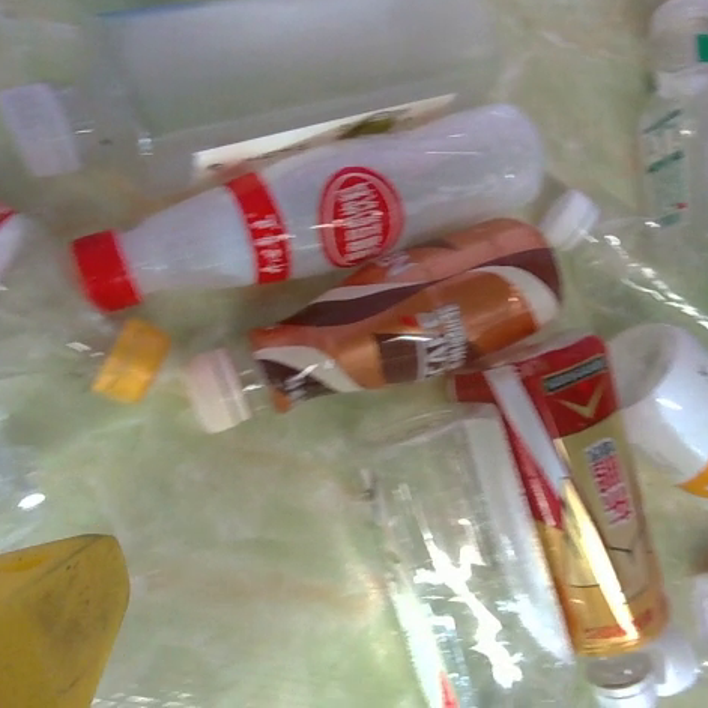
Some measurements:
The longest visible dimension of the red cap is 2.9 cm.
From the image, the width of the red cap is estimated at 1.6 cm.
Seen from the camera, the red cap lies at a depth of 21.8 cm.
